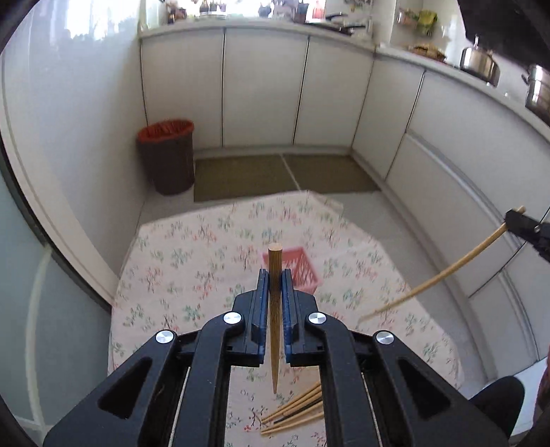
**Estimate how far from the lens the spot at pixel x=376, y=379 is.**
Around 0.052 m.

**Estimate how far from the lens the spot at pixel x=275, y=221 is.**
Around 0.495 m.

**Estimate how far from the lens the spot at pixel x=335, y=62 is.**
Around 0.862 m.

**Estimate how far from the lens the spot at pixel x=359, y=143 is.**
Around 1.205 m.

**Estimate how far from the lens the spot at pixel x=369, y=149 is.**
Around 1.120 m.

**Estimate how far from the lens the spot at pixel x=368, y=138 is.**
Around 1.108 m.

